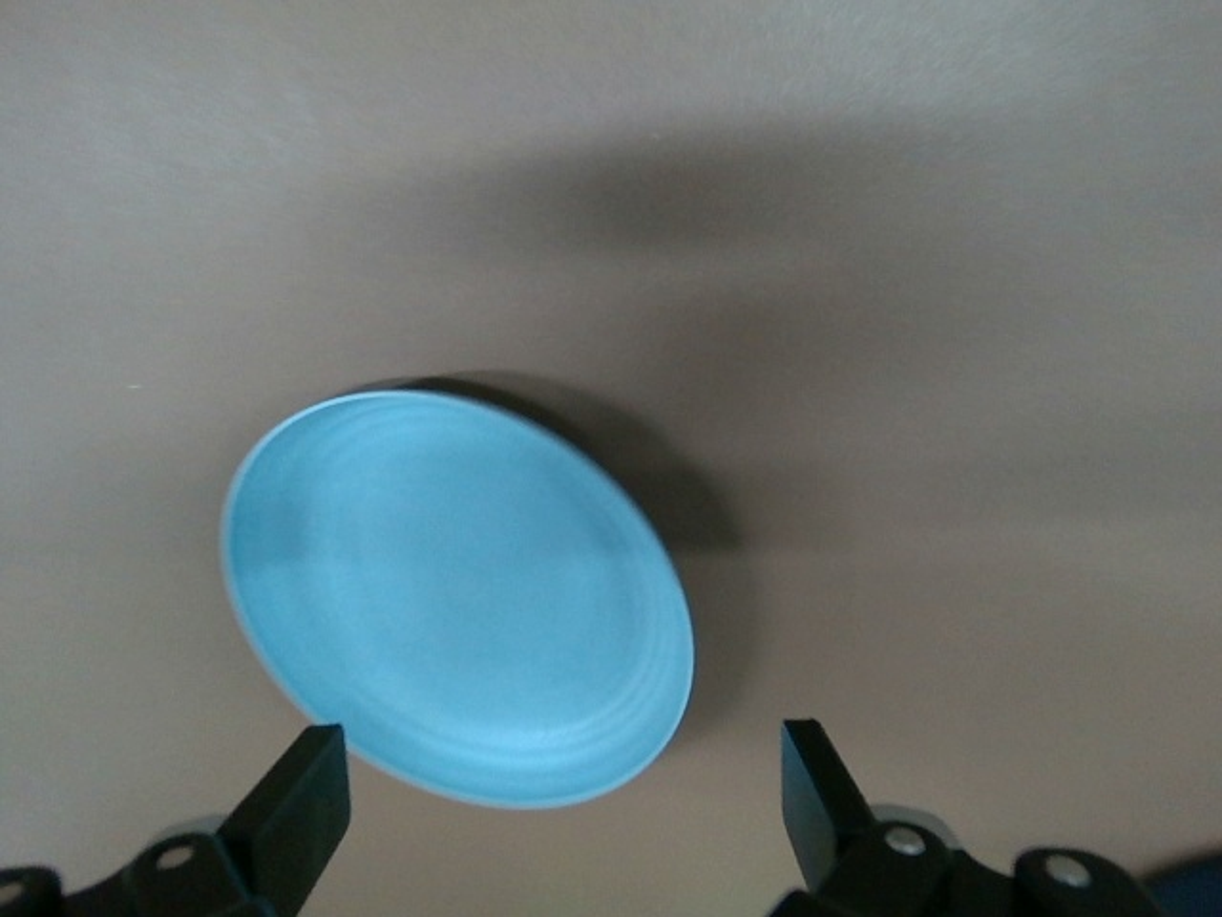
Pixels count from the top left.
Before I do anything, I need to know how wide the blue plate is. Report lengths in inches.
8.1 inches.
